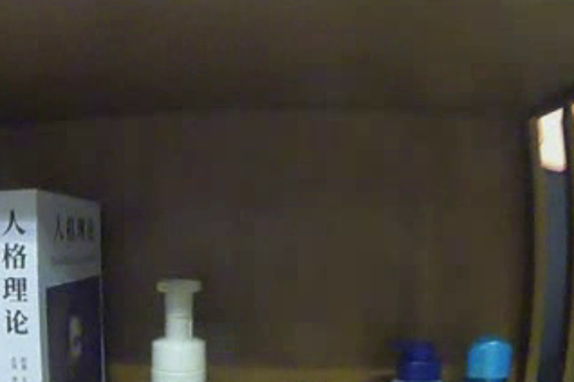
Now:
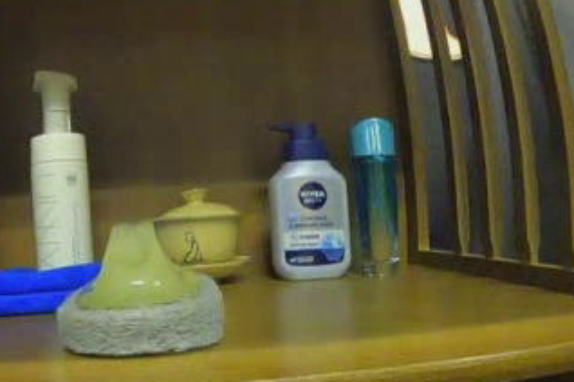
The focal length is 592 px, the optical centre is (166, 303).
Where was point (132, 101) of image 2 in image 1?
[254, 275]
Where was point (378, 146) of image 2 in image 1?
[492, 370]
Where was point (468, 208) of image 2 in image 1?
out of view
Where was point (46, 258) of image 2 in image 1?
out of view
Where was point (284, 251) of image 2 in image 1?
out of view
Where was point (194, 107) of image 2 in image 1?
[318, 287]
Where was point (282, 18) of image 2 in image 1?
[417, 190]
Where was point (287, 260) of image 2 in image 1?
out of view
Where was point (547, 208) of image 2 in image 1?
out of view
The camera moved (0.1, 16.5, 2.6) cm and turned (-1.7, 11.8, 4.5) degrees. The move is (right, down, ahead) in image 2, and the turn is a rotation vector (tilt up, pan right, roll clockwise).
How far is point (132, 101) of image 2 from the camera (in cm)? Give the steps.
Same point in image 1: (254, 275)
Lens distortion: too large to triangulate
Estimated depth ≈ 50.5 cm
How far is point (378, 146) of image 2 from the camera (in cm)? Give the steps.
Same point in image 1: (492, 370)
Lens distortion: too large to triangulate
Estimated depth ≈ 42.4 cm
